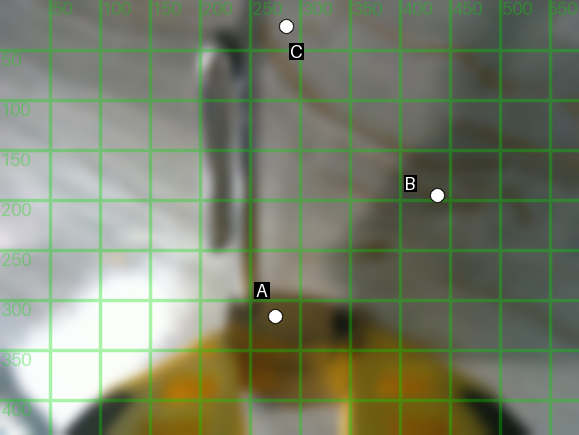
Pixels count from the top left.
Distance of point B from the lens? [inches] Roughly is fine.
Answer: Roughly 3 inches.
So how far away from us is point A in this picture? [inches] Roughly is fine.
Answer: Estimated at 3 inches.
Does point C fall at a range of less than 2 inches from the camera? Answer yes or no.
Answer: No.
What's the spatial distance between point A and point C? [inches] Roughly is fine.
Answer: Straight line: 2 inches.
